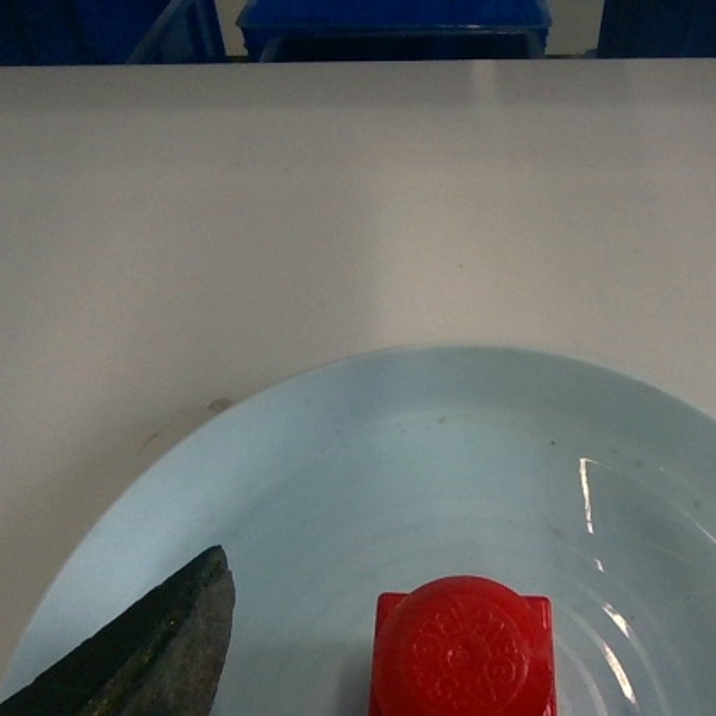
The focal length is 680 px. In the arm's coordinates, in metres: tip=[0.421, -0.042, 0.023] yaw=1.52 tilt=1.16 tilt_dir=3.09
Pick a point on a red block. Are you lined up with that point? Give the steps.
Red block: at (462, 689)
Going straight down, the gripper lands at: (516, 579)
Error right in the image ≈ -0.008 m
Error up in the image ≈ -0.015 m
Image right, in the arm's axes = (cos(yaw), sin(yaw)) = (cos(1.52), sin(1.52)) = (0.051, 0.999)
Image up, in the arm's axes = (-sin(yaw), cos(yaw)) = (-0.999, 0.051)
Move = error right × image right + error up × image up = -0.008 × (0.051, 0.999) + (-0.015) × (-0.999, 0.051) = (0.015, -0.009) m
New position = tip + move = (0.421, -0.042) + (0.015, -0.009) = (0.436, -0.051) m
Length of the move = √(0.015² + (-0.009)²) = 0.017 m
Lined up (within 0.02 m)? 0.017 < 0.02, so yes
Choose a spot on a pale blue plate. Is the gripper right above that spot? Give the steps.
Pale blue plate: at (408, 460)
Going straight down, the gripper lands at: (516, 579)
Error right in the image ≈ -0.023 m
Error up in the image ≈ 0.053 m
Image right, in the arm's axes = (cos(yaw), sin(yaw)) = (cos(1.52), sin(1.52)) = (0.051, 0.999)
Image up, in the arm's axes = (-sin(yaw), cos(yaw)) = (-0.999, 0.051)
Move = error right × image right + error up × image up = -0.023 × (0.051, 0.999) + 0.053 × (-0.999, 0.051) = (-0.054, -0.020) m
New position = tip + move = (0.421, -0.042) + (-0.054, -0.020) = (0.367, -0.062) m
Length of the move = √((-0.054)² + (-0.020)²) = 0.058 m
Lined up (within 0.02 m)? 0.058 ≥ 0.02, so no
